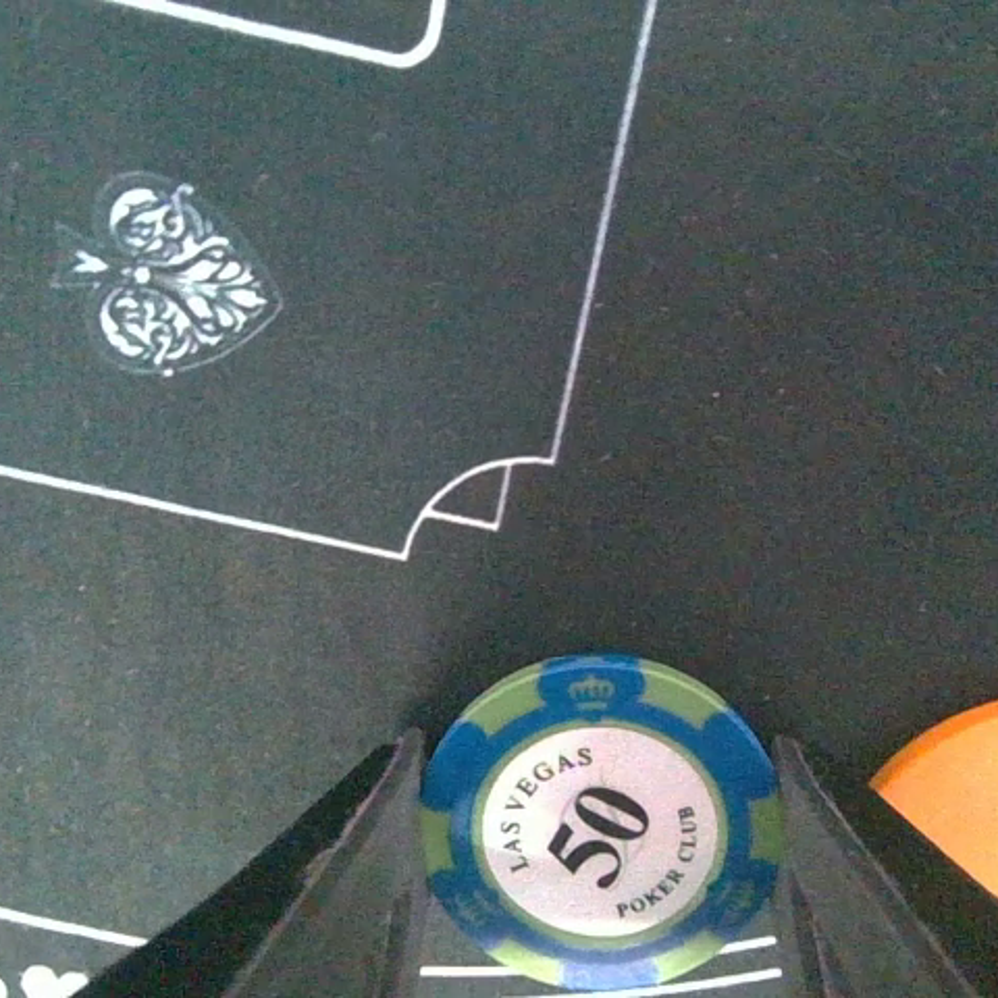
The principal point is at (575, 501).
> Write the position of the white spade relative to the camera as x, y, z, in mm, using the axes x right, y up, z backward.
-43, 21, -84
